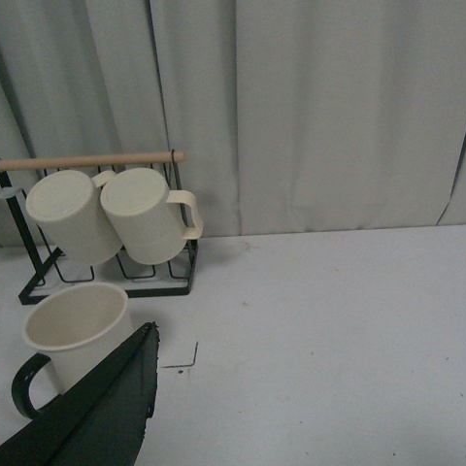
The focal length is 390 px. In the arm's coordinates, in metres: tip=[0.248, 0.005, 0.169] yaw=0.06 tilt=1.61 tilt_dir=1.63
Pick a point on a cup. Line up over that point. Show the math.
Cup: at (138, 201)
Spot straight below the gripper: below the picture
Error right in the picture ≈ -0.157 m
Error up in the picture ≈ 0.312 m
Picture right, in the arm's axes = (cos(yaw), sin(yaw)) = (cos(0.06), sin(0.06)) = (0.998, 0.060)
Picture up, in the arm's axes = (-sin(yaw), cos(yaw)) = (-0.060, 0.998)
Move = error right * picture right + error up * picture up = -0.157 * (0.998, 0.060) + 0.312 * (-0.060, 0.998) = (-0.175, 0.302) m
New position = tip + move = (0.248, 0.005) + (-0.175, 0.302) = (0.073, 0.307) m
Length of the move = sqrt((-0.175)^2 + 0.302^2) = 0.349 m
Lined up already (within 0.02 m)? 0.349 >= 0.02, so no
